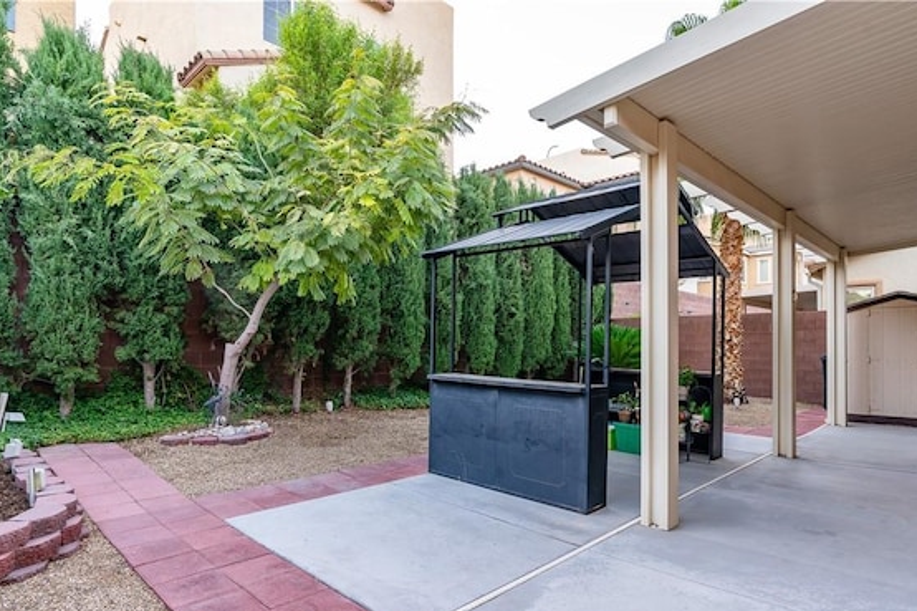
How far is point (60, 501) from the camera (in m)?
3.270
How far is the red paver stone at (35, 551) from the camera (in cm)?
285.0
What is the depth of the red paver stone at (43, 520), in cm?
301.2
